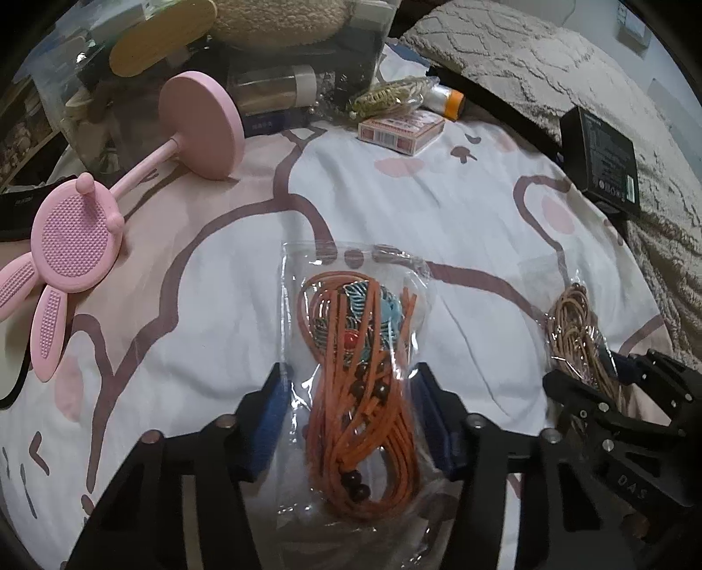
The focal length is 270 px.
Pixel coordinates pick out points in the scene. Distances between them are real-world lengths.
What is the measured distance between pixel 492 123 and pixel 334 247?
0.894ft

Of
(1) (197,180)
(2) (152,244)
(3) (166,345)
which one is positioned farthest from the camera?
(1) (197,180)

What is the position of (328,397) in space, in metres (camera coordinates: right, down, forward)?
(-0.008, 0.038, 0.100)

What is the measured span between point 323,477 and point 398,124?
27.2 cm

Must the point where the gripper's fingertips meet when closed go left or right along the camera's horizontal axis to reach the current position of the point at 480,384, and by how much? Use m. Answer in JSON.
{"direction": "right", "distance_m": 0.066}

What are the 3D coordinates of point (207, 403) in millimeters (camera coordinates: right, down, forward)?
(-63, 46, 103)

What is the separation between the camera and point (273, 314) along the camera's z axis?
0.406 feet

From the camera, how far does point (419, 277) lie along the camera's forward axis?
14.1 centimetres

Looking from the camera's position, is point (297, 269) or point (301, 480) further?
point (297, 269)

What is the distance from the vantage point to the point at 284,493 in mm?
85

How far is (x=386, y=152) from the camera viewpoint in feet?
0.683

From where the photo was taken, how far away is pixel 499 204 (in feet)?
0.596

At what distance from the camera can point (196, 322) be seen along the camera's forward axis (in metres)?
0.119

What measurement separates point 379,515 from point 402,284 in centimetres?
10.8

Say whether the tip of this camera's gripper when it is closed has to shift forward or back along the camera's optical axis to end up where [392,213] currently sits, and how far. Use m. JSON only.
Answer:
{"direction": "forward", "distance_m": 0.033}

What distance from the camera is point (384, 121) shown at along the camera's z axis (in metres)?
0.214

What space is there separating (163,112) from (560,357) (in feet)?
1.091

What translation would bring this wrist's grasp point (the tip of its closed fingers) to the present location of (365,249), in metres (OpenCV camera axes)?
(0.010, -0.062, 0.013)

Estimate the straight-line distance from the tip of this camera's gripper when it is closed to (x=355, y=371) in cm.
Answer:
2.5

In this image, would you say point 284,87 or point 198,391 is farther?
point 284,87

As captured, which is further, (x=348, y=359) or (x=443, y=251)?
(x=443, y=251)

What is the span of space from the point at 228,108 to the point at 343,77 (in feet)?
0.493

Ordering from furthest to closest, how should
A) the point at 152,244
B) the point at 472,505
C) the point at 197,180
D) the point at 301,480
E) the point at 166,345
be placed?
the point at 197,180 → the point at 152,244 → the point at 166,345 → the point at 301,480 → the point at 472,505

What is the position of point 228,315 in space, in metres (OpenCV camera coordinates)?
(-0.058, 0.008, 0.122)

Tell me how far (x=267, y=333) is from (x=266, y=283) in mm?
27

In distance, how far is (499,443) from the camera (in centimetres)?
6.2

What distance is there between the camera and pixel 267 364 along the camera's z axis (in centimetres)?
11.3
